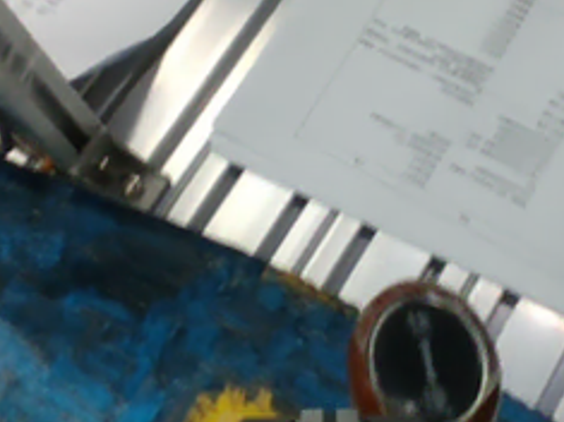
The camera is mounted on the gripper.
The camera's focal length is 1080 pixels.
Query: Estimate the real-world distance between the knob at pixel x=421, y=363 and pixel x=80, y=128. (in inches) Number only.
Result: 12.0
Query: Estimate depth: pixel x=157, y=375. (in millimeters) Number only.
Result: 546
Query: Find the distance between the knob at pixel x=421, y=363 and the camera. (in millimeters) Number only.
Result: 280
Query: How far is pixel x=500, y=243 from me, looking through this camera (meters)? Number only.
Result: 0.543
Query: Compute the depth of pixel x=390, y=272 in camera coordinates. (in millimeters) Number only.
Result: 548
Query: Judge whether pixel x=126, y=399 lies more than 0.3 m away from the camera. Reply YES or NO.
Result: YES
